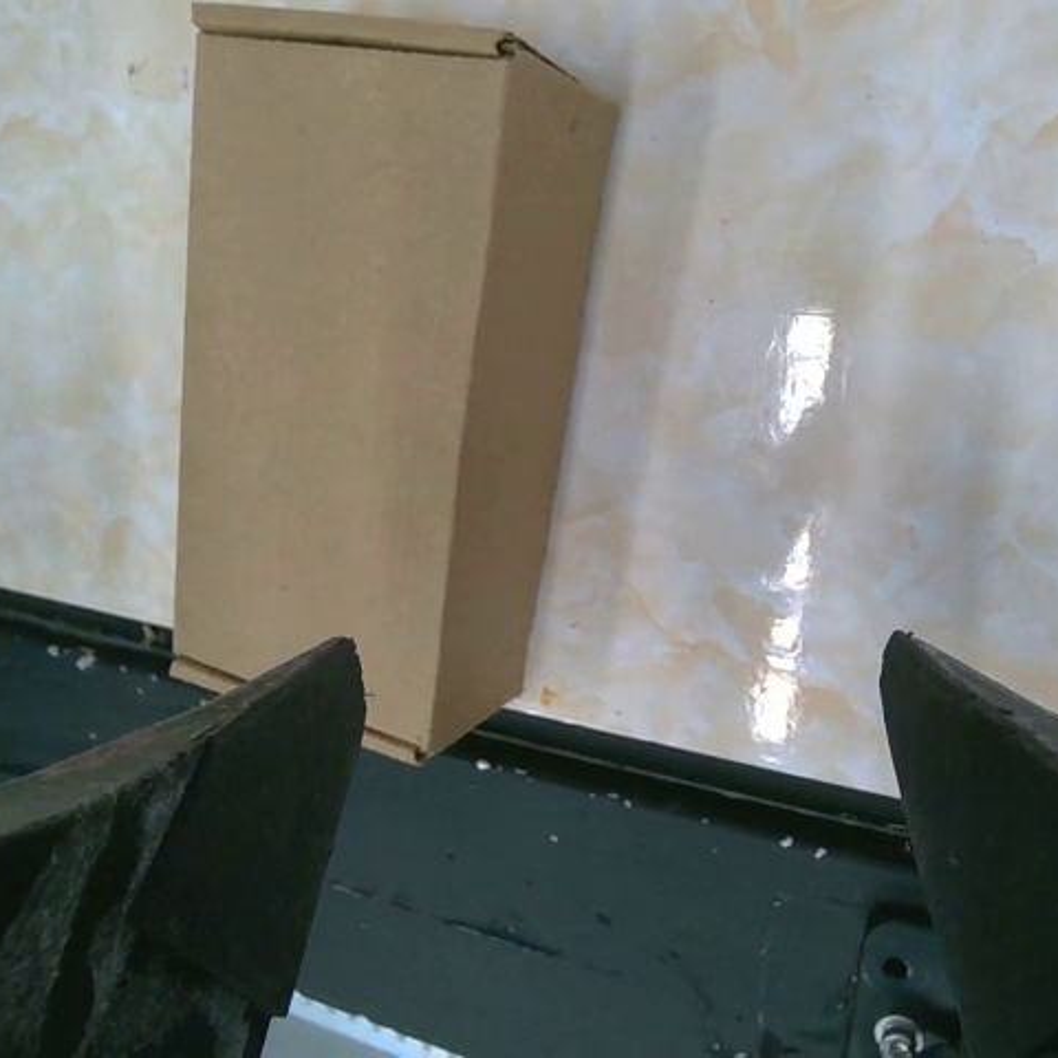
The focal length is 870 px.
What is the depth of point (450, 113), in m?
0.195
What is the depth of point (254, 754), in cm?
10.4
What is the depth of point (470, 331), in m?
0.204
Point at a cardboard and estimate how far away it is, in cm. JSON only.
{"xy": [397, 175], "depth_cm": 20.2}
